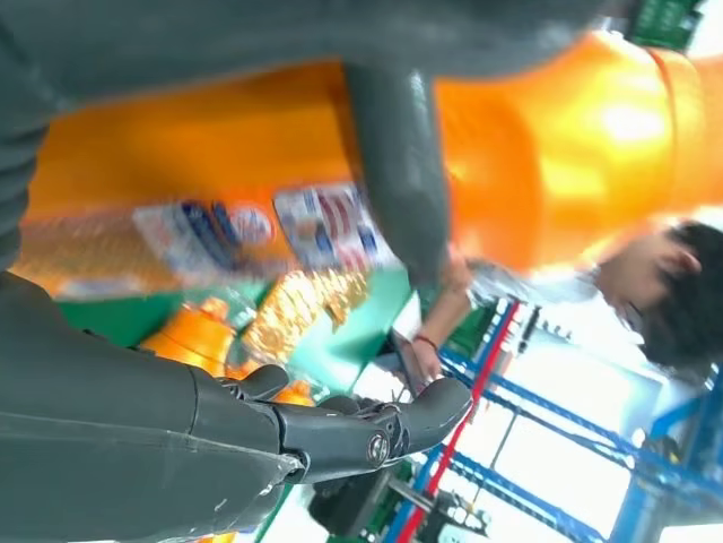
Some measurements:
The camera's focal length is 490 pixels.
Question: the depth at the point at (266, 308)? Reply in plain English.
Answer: I'd estimate 19.0 inches.

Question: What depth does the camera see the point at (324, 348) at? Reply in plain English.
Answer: It's 25.6 inches away.

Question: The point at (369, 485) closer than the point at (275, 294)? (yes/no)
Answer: no

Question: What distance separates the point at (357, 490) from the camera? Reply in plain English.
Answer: It's 33.2 inches away.

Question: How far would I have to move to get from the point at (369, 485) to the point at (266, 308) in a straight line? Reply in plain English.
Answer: Just about 20.5 inches.

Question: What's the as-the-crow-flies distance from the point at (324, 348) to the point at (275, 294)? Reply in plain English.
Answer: approx 7.4 inches

